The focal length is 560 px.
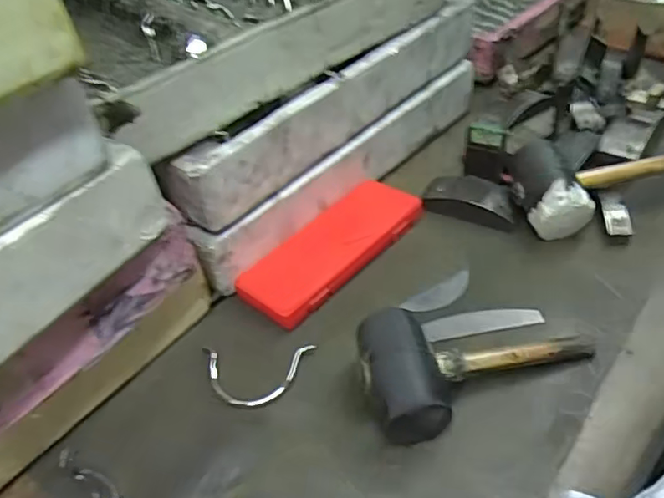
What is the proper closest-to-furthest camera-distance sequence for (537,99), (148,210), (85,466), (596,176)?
(148,210) < (85,466) < (596,176) < (537,99)

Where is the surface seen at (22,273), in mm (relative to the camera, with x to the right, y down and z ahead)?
(-227, 18, 410)

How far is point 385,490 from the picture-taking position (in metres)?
0.488

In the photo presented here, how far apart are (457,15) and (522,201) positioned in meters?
0.322

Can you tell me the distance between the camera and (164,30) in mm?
665

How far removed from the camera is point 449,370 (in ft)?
1.750

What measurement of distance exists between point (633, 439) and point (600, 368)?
75mm

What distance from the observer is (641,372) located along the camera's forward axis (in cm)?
55.9

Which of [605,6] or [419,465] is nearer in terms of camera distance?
[419,465]

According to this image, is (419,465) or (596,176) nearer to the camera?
(419,465)

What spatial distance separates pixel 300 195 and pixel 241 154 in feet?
0.409

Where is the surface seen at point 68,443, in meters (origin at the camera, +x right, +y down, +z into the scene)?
(-0.268, 0.198, 0.571)

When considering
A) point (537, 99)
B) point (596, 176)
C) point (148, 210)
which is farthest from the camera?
point (537, 99)

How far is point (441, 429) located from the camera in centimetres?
51.5

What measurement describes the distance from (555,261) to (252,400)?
0.397 metres

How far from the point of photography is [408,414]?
1.587 ft

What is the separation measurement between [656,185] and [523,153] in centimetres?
20.1

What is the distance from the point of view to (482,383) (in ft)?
1.829

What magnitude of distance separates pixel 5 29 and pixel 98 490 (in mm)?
416

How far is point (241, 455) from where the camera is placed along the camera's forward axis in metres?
0.533

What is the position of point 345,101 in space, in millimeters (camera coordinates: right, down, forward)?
(17, -186, 706)

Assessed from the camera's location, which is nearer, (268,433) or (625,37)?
(268,433)

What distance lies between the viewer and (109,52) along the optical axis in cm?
68.6
